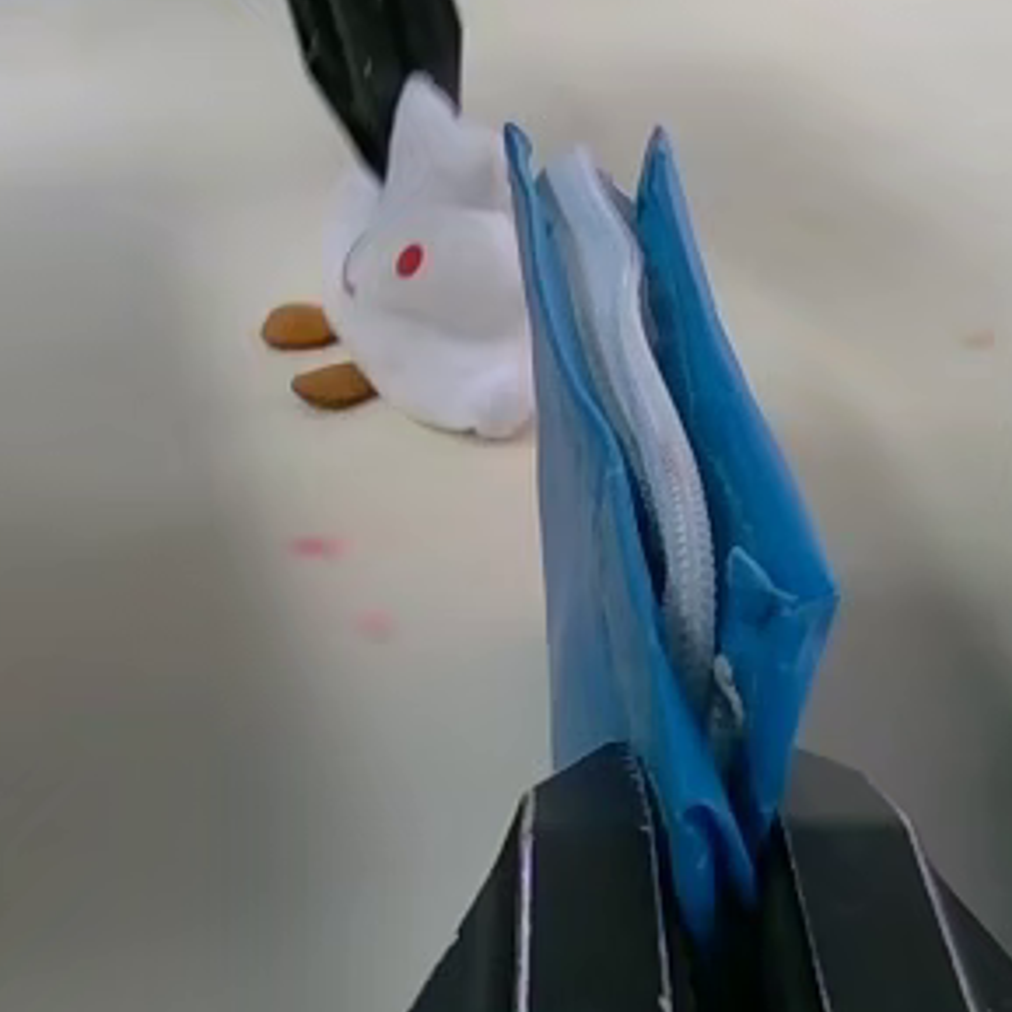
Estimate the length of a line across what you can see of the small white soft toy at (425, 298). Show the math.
Actual span ~ 7.4 cm
Edge pixels: (407, 82), (436, 424)
Span in pixels = sqrt((436 - 407)**2 + (424 - 82)**2) = 343 px
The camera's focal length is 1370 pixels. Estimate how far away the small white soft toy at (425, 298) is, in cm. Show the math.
Depth = focal length * actual span / span in pixels = 1370 * 7.4 / 343 = 29.6 cm
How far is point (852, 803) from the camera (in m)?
0.078
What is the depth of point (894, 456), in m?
0.280
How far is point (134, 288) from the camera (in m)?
0.377
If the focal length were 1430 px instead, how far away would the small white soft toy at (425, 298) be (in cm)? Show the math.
Depth = focal length * actual span / span in pixels = 1430 * 7.4 / 343 = 30.9 cm
